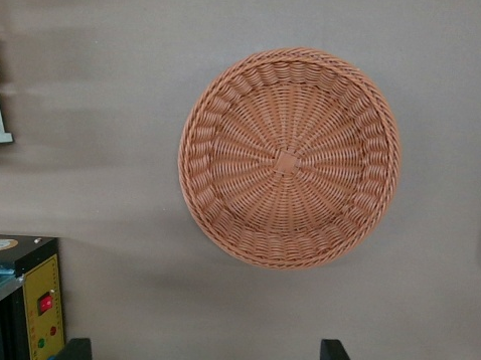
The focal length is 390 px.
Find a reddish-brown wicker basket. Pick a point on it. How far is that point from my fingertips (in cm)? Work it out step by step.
Where the fingertips would meet: at (209, 345), depth ≈ 16.3 cm
Reddish-brown wicker basket: at (290, 152), depth ≈ 55.4 cm
Ahead = object depth - fingertip depth = 55.4 - 16.3 = 39.1 cm
Right of the fingertips ≈ 8.6 cm
Down from the fingertips ≈ -14.9 cm
Total distance = √(ahead² + right² + down²) = √(39.1² + 8.6² + (-14.9)²) = 42.7 cm
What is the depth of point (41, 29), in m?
0.538
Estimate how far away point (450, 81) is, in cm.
53.5
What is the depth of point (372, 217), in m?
0.528
